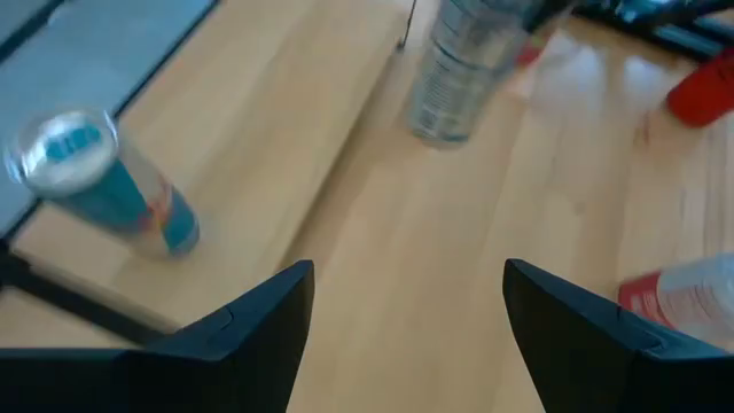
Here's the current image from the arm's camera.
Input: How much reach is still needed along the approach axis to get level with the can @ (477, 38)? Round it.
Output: About 0.10 m.
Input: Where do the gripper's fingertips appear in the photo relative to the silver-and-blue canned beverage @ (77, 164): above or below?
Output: Below.
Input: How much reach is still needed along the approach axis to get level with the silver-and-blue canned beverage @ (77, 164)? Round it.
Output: About 0.08 m.
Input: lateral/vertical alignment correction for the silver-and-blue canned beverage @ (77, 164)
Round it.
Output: Left 0.15 m, up 0.02 m.
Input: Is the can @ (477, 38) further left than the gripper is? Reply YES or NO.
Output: NO.
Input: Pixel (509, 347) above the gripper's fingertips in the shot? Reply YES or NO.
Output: NO.
